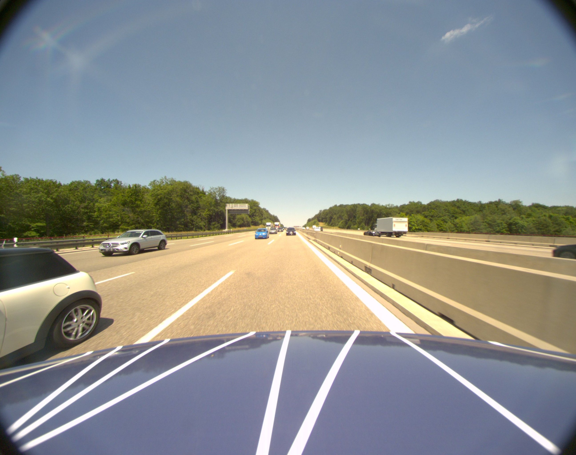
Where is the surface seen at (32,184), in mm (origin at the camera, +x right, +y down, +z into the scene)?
(-55615, -9912, 43877)

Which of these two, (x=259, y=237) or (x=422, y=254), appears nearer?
(x=422, y=254)

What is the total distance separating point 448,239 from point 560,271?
79.2 feet

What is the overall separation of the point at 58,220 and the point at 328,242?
7480cm

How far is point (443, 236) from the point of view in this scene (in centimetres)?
3160

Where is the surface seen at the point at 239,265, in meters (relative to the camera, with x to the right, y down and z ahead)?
(-2.21, 1.58, 8.95)

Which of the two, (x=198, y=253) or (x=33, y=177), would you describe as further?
(x=33, y=177)

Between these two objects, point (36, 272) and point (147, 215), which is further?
point (147, 215)

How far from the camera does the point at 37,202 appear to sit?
4647 centimetres

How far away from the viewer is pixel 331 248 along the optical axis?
11.4 m

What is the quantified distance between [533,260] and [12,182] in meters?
78.0

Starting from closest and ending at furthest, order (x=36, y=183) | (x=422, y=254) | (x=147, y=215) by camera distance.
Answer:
(x=422, y=254) → (x=36, y=183) → (x=147, y=215)

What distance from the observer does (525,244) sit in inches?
809

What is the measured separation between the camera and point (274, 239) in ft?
85.1

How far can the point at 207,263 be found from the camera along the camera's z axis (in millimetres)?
9613

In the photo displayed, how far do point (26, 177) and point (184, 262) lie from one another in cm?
6392

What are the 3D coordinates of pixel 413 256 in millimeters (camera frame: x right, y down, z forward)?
(4258, 927, 6938)

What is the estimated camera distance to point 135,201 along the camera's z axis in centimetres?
6752

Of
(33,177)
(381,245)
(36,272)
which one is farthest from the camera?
(33,177)

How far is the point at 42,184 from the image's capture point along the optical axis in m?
45.2

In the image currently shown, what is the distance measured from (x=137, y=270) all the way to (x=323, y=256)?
28.2 ft

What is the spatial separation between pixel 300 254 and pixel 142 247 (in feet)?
34.9

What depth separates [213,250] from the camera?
15.3m
